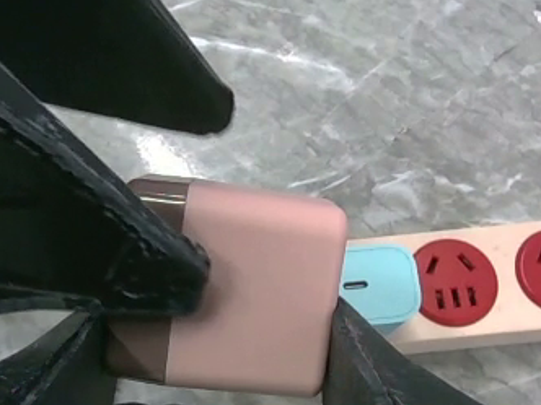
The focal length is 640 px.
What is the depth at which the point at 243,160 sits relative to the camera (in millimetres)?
321

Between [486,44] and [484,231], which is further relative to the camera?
[486,44]

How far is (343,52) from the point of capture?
1.125 ft

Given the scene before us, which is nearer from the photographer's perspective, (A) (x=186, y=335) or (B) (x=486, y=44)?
(A) (x=186, y=335)

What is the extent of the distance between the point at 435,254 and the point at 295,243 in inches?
6.20

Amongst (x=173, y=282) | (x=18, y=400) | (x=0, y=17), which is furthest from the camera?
(x=0, y=17)

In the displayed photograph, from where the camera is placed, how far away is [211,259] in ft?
0.397

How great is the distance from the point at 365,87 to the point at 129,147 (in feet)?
0.409

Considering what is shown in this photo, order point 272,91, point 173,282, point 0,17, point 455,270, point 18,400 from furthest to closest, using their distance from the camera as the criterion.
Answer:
1. point 272,91
2. point 455,270
3. point 0,17
4. point 173,282
5. point 18,400

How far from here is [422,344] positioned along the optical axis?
0.849 ft

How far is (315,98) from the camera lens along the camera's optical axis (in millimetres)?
333

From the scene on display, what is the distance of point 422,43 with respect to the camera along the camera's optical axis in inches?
13.50

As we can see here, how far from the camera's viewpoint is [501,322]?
25.6 cm

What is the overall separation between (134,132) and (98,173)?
0.239m

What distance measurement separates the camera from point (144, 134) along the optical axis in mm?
330

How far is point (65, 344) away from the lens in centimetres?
10.8

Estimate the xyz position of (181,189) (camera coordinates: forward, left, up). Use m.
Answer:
(0.123, 0.017, 0.002)

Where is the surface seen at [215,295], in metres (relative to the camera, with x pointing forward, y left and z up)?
(0.122, 0.011, -0.018)

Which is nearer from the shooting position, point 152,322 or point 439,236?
point 152,322

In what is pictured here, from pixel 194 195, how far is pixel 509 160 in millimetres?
233

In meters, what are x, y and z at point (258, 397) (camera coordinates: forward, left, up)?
(0.275, 0.005, -0.085)

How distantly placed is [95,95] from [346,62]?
0.204 meters

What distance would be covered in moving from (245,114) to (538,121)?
14.5 cm
